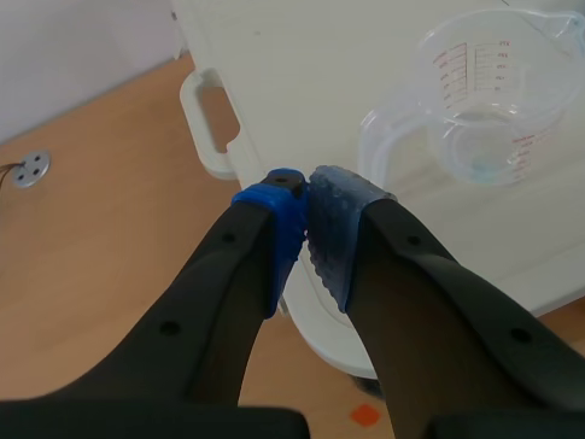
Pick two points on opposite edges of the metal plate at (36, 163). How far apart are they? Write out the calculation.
Actual size ≈ 7.3 cm
Opposite edges: (15, 184), (47, 153)
Size in pixels = √((47 − 15)² + (184 − 153)²) = 45 px
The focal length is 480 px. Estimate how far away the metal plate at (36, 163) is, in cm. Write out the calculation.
Distance = focal length × actual size / size in pixels = 480 × 7.3 / 45 = 77.9 cm
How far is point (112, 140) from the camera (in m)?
0.774
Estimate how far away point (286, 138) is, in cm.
39.5
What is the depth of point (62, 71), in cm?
80.8
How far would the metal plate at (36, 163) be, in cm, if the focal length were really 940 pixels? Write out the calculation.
Distance = focal length × actual size / size in pixels = 940 × 7.3 / 45 = 152.5 cm
